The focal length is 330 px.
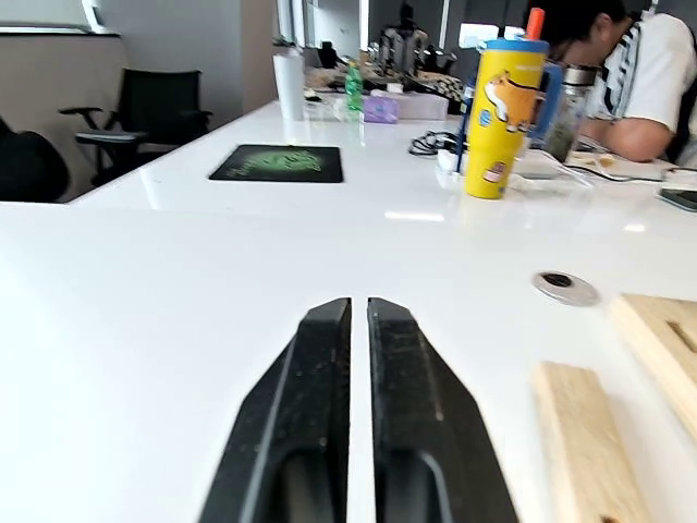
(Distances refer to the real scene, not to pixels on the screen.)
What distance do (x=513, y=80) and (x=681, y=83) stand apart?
0.65 metres

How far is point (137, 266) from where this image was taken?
0.34 meters

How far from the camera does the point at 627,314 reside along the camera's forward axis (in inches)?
10.07

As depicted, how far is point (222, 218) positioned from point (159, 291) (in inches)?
6.63

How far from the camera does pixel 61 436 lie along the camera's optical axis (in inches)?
7.37

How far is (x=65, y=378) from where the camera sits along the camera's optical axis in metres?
0.22

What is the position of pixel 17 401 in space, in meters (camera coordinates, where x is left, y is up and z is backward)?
(0.212, -0.073, -0.204)

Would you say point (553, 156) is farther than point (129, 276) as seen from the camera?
Yes

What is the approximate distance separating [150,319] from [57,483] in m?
0.13

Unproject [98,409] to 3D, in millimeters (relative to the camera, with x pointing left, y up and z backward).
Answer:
(158, -76, -203)

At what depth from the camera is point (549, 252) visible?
0.39m

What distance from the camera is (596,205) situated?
1.747ft

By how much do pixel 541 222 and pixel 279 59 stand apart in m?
0.93

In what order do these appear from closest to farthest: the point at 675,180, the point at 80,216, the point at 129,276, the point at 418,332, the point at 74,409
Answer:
the point at 418,332, the point at 74,409, the point at 129,276, the point at 80,216, the point at 675,180

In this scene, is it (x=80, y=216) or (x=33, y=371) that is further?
(x=80, y=216)

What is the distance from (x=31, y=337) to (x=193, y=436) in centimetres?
17.2

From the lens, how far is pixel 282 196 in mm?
521

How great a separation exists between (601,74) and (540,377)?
1.13m

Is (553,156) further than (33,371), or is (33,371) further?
(553,156)

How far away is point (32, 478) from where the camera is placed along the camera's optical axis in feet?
0.55

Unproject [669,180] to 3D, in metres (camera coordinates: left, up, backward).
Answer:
(-0.620, 0.208, -0.648)

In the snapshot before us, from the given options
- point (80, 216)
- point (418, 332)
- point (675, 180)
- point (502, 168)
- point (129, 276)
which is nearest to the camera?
point (418, 332)

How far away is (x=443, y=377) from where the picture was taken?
0.212ft
